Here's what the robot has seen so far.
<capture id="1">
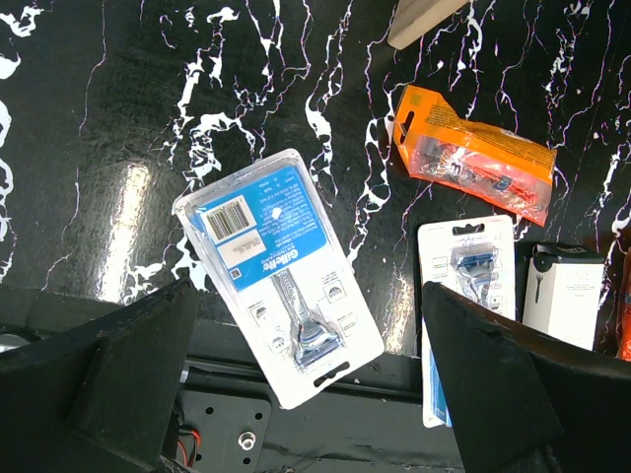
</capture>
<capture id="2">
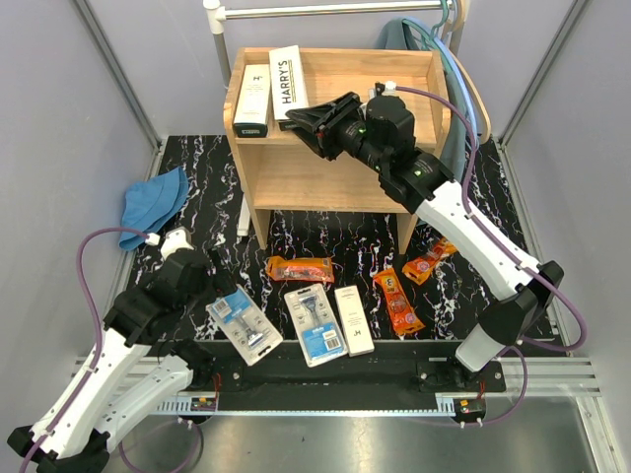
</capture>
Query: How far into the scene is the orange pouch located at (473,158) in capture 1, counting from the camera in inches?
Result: Roughly 12.6 inches from the viewpoint.
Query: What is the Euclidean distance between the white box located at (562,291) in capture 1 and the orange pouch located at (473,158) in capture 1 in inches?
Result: About 6.0 inches.
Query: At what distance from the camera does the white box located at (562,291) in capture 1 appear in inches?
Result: Its depth is about 13.8 inches.
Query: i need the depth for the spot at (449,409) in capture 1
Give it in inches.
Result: Approximately 4.8 inches.
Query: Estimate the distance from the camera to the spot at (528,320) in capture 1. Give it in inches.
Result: About 14.8 inches from the camera.
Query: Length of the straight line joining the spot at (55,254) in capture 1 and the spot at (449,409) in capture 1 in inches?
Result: roughly 10.9 inches
